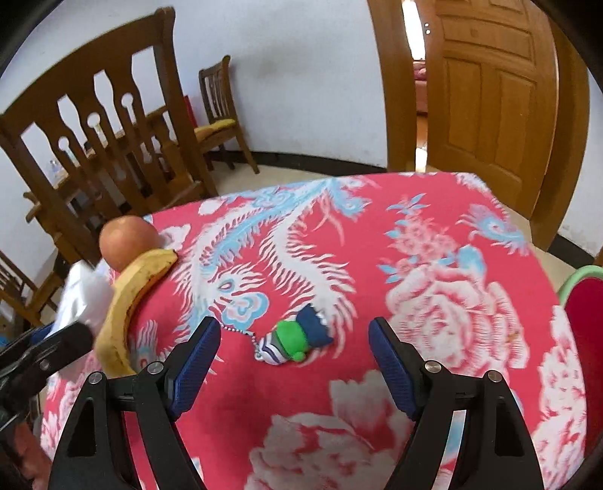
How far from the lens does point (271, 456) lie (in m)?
0.096

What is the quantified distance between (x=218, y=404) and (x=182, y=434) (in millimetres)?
37

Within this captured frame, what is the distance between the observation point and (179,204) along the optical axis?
1.587 feet

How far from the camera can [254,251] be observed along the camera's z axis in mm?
215

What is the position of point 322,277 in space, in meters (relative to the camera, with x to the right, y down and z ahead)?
(0.020, 0.015, 0.178)

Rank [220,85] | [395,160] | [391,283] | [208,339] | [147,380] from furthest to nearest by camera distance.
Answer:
[220,85] > [395,160] > [391,283] > [208,339] > [147,380]

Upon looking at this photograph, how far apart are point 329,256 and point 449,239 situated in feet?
0.364

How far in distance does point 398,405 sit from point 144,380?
9.4 centimetres

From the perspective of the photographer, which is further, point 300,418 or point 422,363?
point 300,418

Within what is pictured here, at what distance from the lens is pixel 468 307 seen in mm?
130

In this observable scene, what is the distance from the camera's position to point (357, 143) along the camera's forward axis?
1.103 metres

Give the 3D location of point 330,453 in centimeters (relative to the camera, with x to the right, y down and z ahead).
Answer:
(1.9, 10.6, 9.2)

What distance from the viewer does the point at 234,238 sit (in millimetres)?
234

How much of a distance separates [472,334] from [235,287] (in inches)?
7.29

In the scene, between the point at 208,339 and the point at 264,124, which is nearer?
the point at 208,339

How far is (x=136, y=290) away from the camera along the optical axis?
0.600ft

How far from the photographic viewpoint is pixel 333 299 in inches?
6.41

